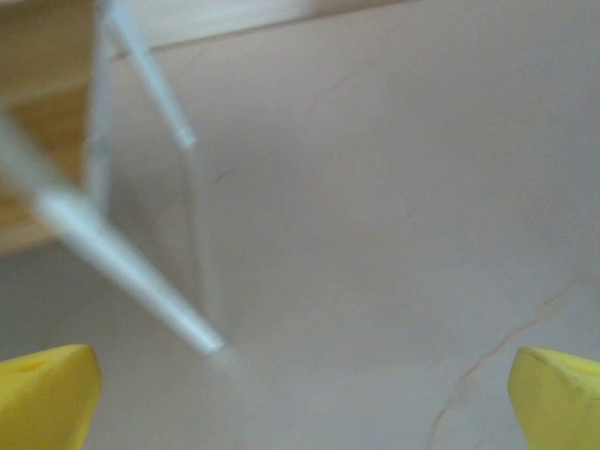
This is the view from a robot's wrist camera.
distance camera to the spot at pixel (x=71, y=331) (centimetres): 30
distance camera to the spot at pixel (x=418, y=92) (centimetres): 39
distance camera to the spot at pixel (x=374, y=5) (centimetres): 49
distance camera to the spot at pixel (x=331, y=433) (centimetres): 24
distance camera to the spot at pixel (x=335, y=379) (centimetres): 26
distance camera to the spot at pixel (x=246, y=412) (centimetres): 26
